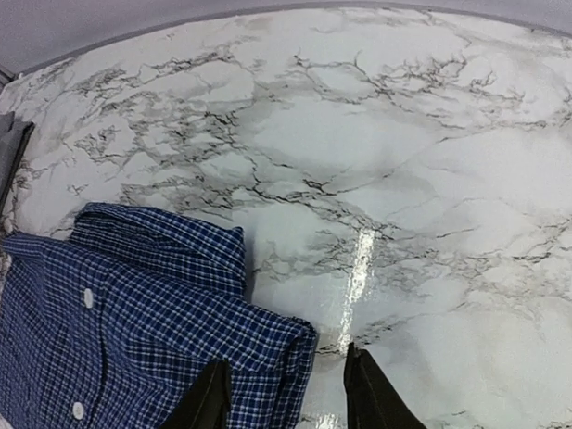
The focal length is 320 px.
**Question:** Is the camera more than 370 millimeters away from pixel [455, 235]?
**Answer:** no

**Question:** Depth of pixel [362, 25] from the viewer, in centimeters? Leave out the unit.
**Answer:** 25.0

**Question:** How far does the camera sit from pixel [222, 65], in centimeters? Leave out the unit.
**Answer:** 27.3

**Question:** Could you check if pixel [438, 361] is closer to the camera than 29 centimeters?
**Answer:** yes

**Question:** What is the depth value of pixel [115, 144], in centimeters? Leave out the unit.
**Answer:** 27.8

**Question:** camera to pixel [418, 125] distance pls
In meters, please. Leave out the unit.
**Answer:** 0.209

